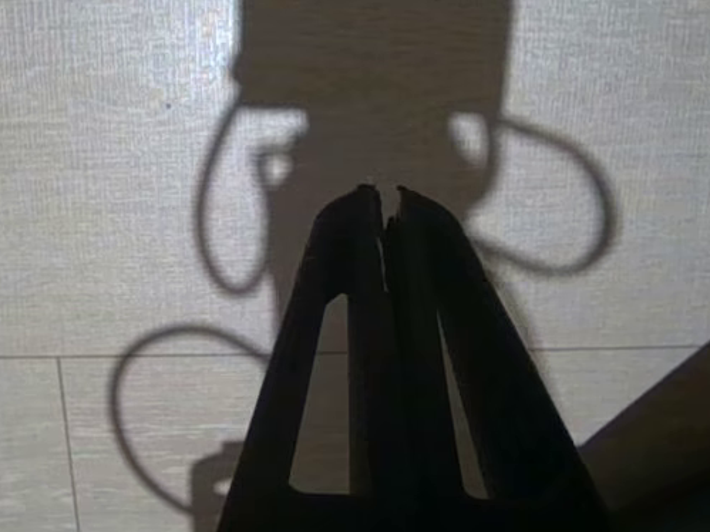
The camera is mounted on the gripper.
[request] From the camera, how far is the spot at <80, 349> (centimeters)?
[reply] Looks like 49.7 centimetres.
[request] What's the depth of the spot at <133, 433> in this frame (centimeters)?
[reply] Approximately 51.4 centimetres.
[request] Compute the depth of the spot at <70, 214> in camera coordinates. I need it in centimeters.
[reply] It's about 47.3 centimetres away.
